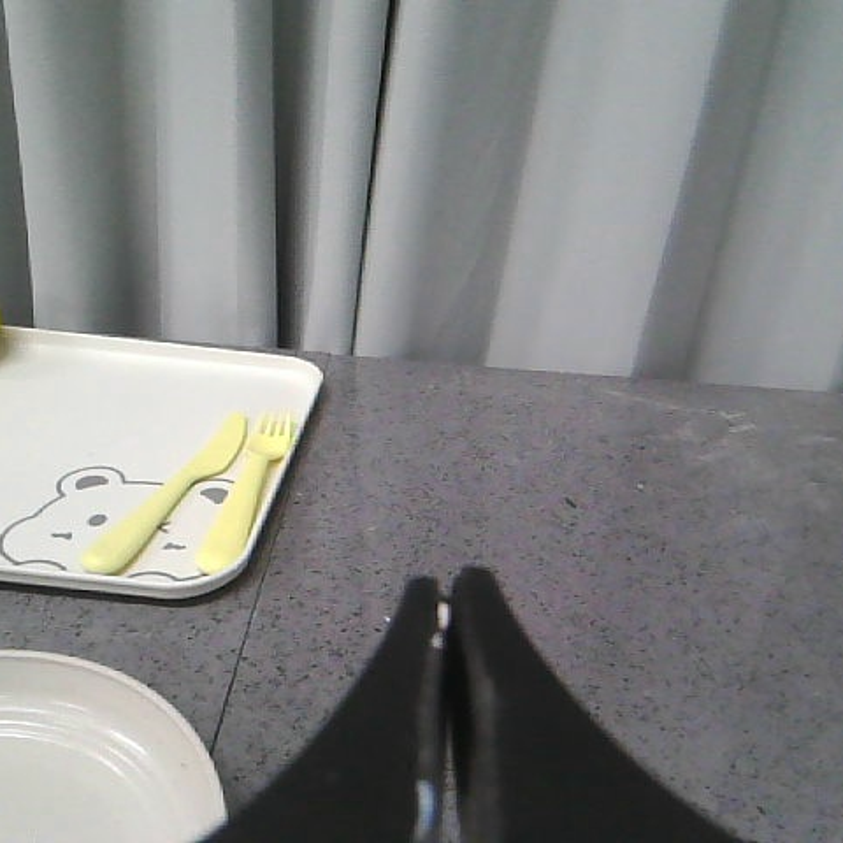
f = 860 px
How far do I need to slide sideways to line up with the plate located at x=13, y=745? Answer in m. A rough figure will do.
0.17 m to the left
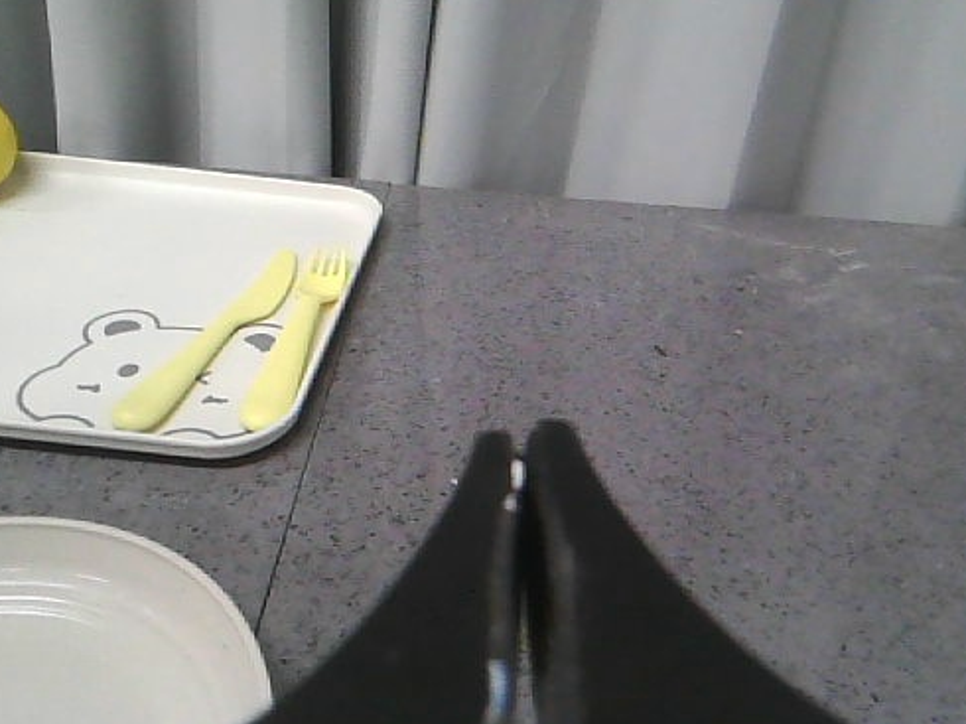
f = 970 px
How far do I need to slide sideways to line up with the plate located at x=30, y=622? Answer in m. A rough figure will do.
0.17 m to the left
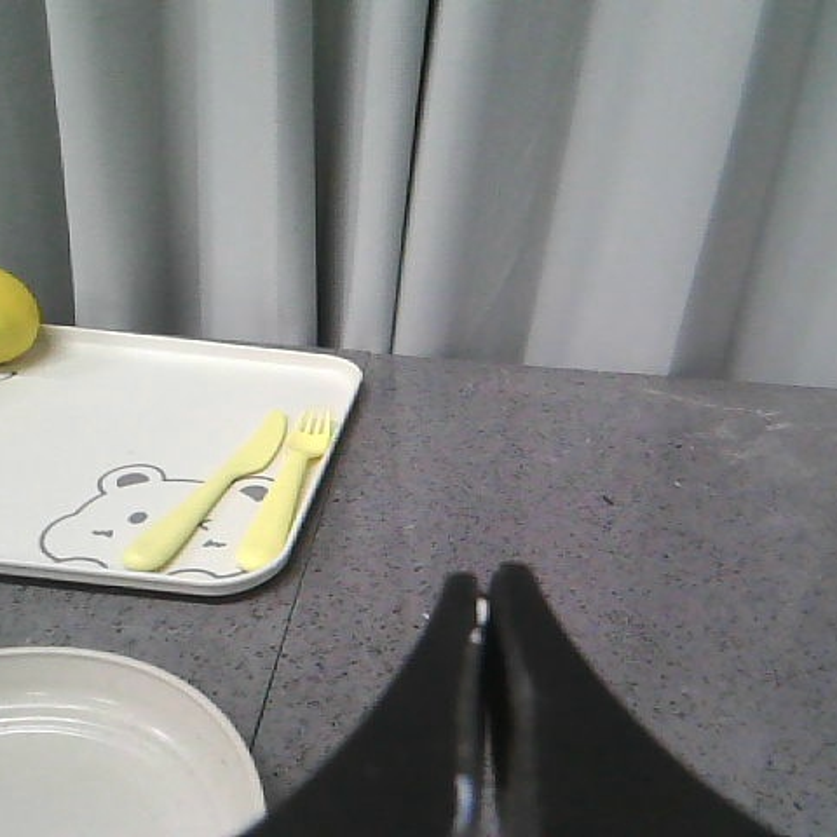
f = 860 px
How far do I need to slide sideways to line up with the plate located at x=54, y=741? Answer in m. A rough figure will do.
0.17 m to the left
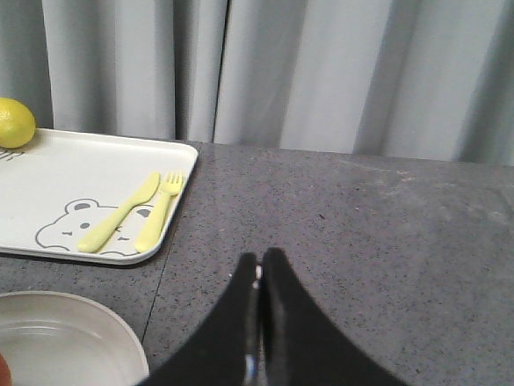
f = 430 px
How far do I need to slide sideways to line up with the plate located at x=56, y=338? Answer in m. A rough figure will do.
0.16 m to the left
